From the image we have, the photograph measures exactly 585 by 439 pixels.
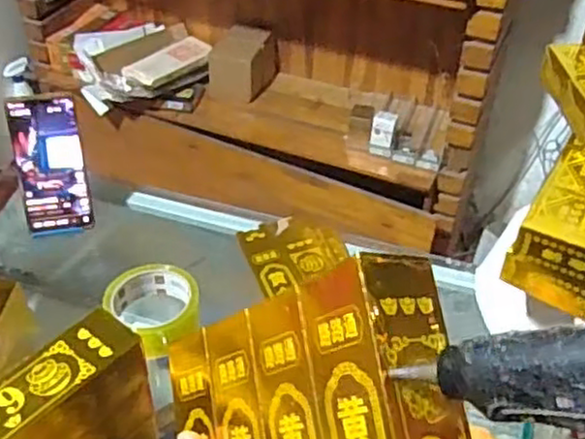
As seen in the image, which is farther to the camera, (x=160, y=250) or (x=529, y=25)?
(x=529, y=25)

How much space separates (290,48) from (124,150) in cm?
49.6

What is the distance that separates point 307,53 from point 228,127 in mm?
287

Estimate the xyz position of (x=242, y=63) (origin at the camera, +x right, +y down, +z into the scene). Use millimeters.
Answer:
(-122, -380, 1720)

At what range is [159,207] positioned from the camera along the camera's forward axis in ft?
2.813

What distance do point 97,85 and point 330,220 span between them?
2.145ft

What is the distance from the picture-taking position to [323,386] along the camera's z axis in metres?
0.294

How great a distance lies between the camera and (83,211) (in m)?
0.797

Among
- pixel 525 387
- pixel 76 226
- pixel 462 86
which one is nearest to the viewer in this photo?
pixel 525 387

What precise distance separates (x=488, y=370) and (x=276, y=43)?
165.9 cm

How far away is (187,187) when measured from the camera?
1767 mm

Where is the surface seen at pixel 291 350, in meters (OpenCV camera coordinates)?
(-0.001, 0.058, 0.312)

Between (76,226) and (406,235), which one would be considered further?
(406,235)

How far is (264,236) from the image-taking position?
0.778 m

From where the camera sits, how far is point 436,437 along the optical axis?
268 millimetres

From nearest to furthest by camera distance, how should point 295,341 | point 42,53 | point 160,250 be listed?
point 295,341 < point 160,250 < point 42,53

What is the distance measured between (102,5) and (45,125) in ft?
3.945

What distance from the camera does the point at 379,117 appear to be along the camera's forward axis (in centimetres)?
159.4

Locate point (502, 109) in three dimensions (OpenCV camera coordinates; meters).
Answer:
(0.520, -0.271, 1.756)

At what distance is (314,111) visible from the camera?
1.787 meters

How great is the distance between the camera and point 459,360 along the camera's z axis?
238 mm

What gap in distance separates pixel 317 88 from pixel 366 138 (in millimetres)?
266
